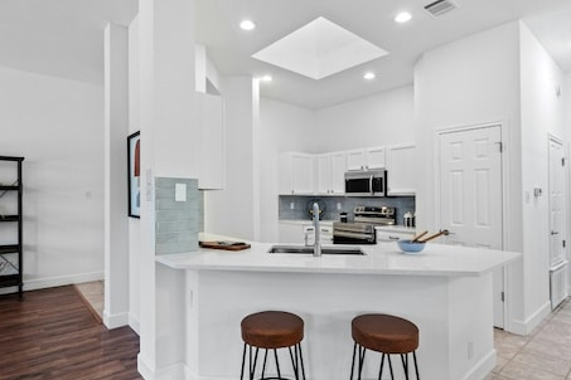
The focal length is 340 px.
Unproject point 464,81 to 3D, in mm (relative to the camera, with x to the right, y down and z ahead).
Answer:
(1877, -1143, 3667)

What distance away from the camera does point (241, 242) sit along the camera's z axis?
117 inches

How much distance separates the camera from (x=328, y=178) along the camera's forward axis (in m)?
5.98

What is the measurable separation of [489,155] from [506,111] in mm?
440

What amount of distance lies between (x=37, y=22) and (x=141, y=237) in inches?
101

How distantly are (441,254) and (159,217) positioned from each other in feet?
6.49

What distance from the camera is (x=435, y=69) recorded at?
392cm

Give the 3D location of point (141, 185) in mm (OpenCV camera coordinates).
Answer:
(-1037, -30, 2460)

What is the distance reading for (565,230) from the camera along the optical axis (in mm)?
4460

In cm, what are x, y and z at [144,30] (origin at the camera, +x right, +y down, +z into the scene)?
(-99, -111, 241)

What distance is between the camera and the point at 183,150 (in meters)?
2.44

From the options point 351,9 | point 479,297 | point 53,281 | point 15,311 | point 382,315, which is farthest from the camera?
point 53,281

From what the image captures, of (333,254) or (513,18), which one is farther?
(513,18)

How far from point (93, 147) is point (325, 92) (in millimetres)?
3706

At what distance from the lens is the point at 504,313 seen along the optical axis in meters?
3.39

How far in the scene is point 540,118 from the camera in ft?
12.3

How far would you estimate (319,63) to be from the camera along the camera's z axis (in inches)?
192

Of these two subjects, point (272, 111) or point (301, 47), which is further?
point (272, 111)

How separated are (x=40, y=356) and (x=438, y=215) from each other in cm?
402

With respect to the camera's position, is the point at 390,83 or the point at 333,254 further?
the point at 390,83

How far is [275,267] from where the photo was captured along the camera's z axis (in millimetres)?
1991

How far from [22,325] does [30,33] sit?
3.01 m

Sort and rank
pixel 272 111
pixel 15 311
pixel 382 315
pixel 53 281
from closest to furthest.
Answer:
pixel 382 315
pixel 15 311
pixel 53 281
pixel 272 111
